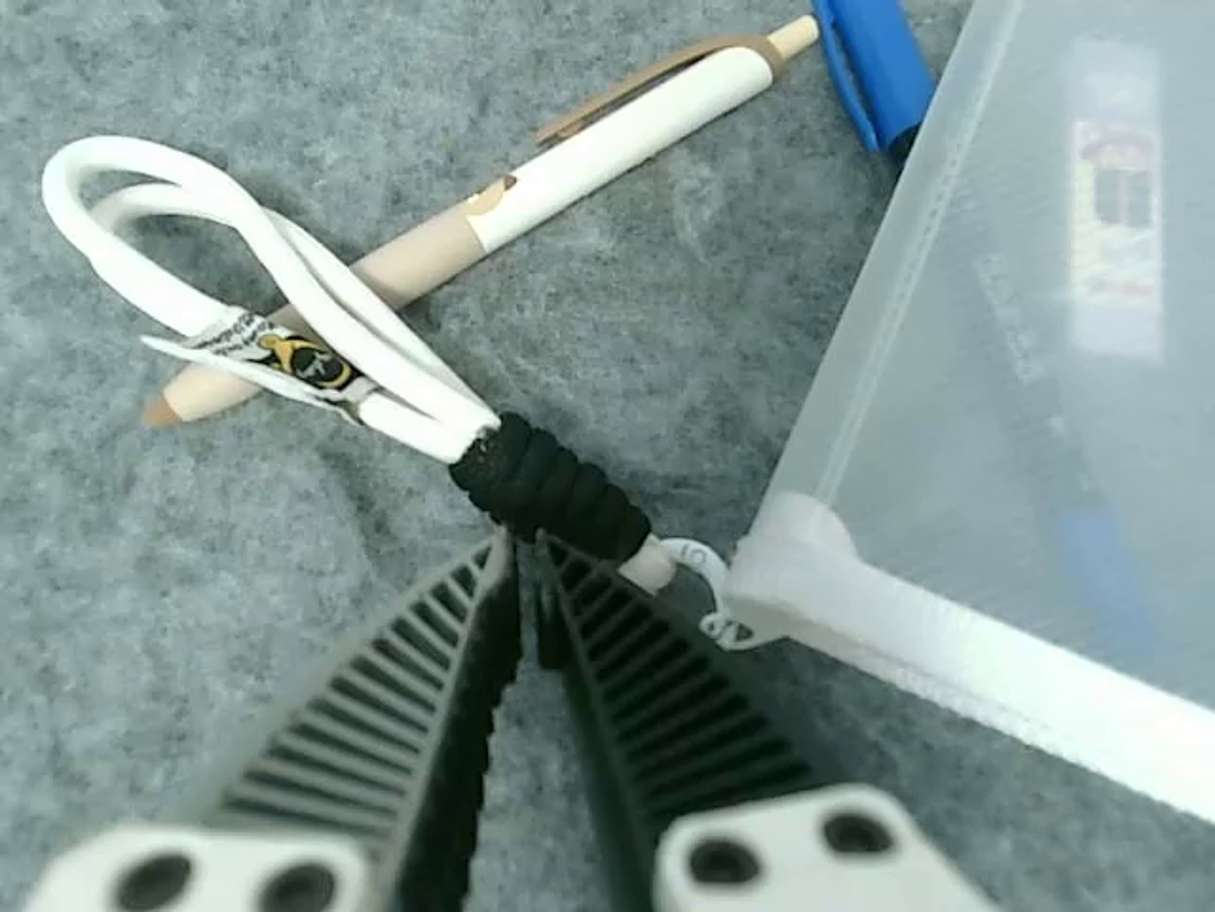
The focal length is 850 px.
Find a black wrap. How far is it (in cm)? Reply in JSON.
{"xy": [555, 491], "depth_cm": 15.0}
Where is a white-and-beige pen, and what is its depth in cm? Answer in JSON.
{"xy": [515, 181], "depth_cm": 18.7}
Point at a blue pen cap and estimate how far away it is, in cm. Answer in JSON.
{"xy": [878, 65], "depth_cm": 18.7}
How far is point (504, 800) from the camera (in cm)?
15.9
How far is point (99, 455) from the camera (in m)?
0.184
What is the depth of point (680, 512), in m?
0.175
